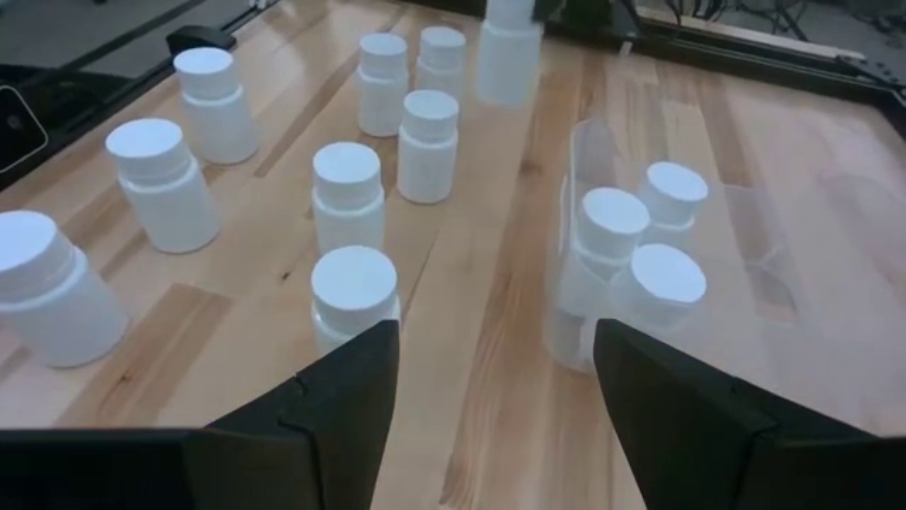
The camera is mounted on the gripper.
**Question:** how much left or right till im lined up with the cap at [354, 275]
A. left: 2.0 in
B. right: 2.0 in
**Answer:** A

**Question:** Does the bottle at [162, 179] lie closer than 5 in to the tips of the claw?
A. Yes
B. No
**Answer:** B

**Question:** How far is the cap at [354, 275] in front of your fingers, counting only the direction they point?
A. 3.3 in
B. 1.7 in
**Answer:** A

